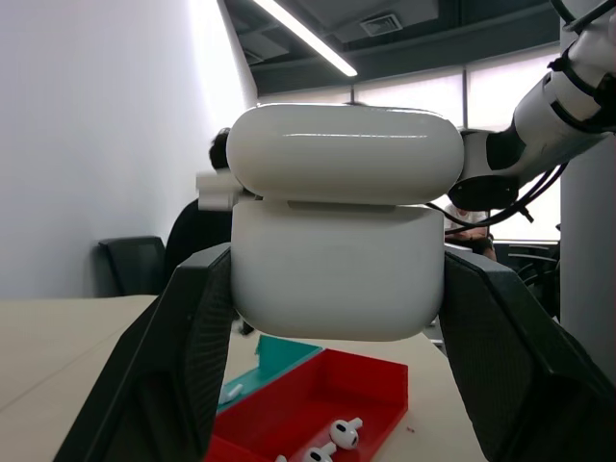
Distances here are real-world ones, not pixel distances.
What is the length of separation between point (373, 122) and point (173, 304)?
0.05 meters

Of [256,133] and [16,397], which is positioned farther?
[16,397]

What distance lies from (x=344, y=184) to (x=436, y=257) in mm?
29

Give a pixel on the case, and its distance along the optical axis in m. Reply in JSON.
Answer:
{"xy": [337, 250], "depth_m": 0.086}

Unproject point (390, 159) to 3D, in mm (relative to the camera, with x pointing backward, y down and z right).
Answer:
(-76, -15, 17)

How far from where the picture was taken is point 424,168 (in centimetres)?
7.7

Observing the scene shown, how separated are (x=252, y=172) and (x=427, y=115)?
0.126ft

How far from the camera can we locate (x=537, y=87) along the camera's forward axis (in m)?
0.33

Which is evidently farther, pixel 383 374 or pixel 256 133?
pixel 383 374

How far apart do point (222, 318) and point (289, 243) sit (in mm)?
22

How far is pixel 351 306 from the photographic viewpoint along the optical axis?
8.4cm

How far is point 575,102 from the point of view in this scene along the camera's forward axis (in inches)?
11.46

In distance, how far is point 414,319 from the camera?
8.3cm

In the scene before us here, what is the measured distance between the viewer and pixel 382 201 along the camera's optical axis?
83mm

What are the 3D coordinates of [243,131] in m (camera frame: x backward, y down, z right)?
(-0.077, -0.021, -0.013)

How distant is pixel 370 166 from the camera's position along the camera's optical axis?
0.08 meters

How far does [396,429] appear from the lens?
0.28 m
